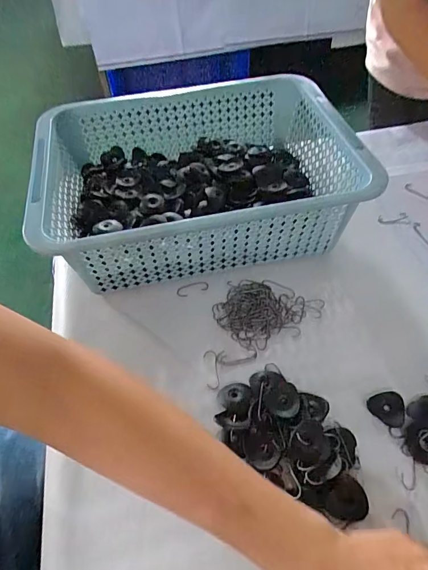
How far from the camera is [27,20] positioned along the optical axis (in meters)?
0.54

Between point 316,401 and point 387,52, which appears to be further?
point 387,52

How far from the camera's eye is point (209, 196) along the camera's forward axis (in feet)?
1.73

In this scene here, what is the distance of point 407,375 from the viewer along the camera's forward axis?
0.41 metres

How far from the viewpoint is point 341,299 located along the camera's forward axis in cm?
47.7

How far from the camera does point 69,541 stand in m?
0.34

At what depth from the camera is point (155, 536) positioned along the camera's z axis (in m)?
0.34

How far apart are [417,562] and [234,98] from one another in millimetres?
585

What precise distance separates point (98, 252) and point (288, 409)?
250 mm

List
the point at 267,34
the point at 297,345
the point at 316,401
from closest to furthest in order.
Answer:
1. the point at 316,401
2. the point at 297,345
3. the point at 267,34

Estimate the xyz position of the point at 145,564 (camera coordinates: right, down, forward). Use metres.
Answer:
(-0.056, 0.230, 0.325)

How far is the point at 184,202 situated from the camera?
20.71 inches

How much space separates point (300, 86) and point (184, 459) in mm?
557

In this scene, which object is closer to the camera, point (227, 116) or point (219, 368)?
point (219, 368)

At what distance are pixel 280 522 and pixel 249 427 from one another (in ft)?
0.41

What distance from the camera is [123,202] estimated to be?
1.744ft

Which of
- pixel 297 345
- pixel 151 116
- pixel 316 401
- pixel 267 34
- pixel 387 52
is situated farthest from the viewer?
pixel 267 34

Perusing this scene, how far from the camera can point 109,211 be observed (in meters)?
0.52

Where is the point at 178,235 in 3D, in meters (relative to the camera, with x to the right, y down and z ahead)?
(-0.037, -0.052, 0.415)

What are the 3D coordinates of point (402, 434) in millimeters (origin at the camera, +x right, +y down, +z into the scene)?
(178, 141, 374)

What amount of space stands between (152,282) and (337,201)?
0.23 m

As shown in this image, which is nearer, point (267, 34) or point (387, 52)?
point (387, 52)

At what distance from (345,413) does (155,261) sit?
0.26m
